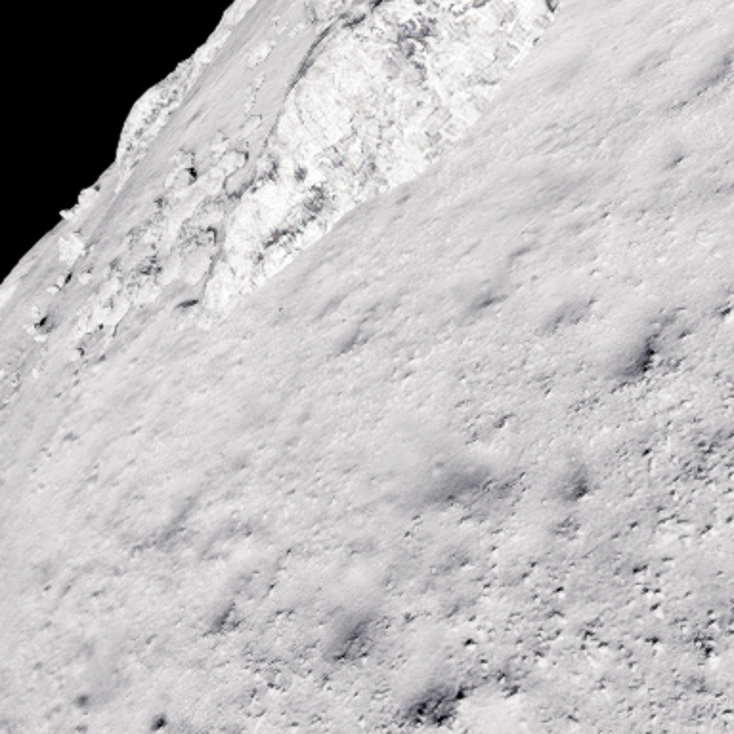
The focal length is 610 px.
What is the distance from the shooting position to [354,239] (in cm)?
1079

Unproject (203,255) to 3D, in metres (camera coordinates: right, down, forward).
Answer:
(-3.86, -2.64, 13.74)

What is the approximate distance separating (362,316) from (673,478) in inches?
196

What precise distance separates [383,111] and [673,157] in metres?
4.85

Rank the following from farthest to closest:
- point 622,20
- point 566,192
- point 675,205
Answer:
point 622,20 > point 566,192 > point 675,205

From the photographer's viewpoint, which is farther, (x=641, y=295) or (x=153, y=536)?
(x=153, y=536)

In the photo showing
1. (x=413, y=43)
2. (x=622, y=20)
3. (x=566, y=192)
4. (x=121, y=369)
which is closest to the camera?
(x=566, y=192)

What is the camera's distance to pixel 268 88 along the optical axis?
53.0 ft

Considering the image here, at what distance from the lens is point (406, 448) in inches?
307

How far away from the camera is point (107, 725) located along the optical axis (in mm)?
8572

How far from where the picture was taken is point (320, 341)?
394 inches

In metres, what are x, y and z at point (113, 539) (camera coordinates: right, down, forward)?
(-4.54, 3.03, 10.91)

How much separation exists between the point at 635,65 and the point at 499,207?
270 cm

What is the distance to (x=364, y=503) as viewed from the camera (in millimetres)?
7752

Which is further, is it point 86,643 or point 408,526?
point 86,643

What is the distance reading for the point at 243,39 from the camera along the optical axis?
2021cm

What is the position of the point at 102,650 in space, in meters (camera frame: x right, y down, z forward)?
(-4.06, 4.23, 9.52)

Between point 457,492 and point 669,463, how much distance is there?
6.78 feet

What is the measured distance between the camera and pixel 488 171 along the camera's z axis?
31.2ft

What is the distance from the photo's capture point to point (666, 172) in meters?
7.48

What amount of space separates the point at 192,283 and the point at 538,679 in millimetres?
10614

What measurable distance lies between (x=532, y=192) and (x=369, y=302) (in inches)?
113

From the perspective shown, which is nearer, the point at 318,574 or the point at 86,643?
the point at 318,574
